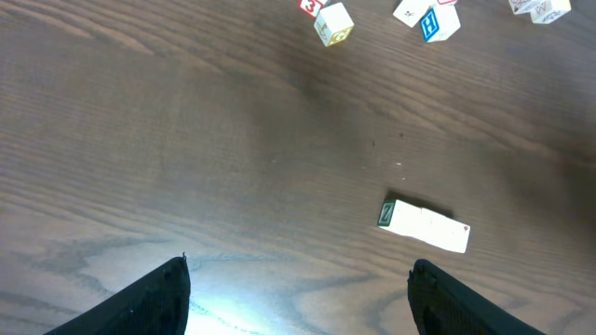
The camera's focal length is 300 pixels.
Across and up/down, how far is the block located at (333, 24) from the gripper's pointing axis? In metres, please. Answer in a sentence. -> To center the block located at (333, 24) on the tool axis, the gripper moves 0.036 m right and 0.068 m up.
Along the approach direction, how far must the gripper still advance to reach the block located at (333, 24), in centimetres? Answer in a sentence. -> Depth-wise, along the approach, the block located at (333, 24) lies in front of the fingers by 29.3 cm.
